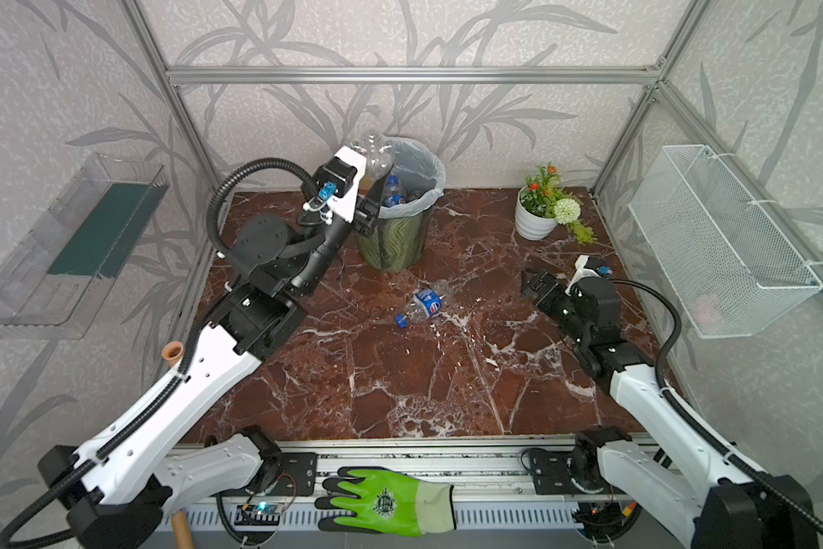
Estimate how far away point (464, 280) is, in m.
1.028
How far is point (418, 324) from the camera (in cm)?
94.9
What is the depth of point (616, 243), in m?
1.163
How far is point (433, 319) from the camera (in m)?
0.957
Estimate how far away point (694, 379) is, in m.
0.891
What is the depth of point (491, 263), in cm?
106.7
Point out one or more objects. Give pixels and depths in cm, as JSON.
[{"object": "crushed Pepsi bottle blue cap", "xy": [427, 302], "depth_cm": 94.1}, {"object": "white flower pot", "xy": [532, 226], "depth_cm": 105.3}, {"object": "artificial green flower plant", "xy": [544, 192], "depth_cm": 100.9}]
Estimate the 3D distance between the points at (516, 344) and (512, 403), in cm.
13.5
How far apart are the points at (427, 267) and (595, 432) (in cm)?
52.0
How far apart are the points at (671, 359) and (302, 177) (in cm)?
99.8
